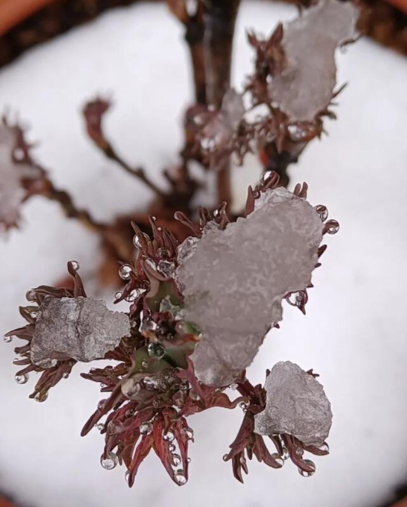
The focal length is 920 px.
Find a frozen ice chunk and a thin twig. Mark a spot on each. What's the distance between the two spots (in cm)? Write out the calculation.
Frozen ice chunk: at (246, 281), depth ≈ 14.4 cm
Thin twig: at (132, 170), depth ≈ 26.7 cm
Difference across the image ≈ 3.9 cm
Depth difference = 26.7 − 14.4 = 12.3 cm
Total distance = √(difference across the image² + depth difference²) = √(3.9² + 12.3²) = 12.9 cm
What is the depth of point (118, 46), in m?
0.334
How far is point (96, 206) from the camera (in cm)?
31.1
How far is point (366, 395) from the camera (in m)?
0.270
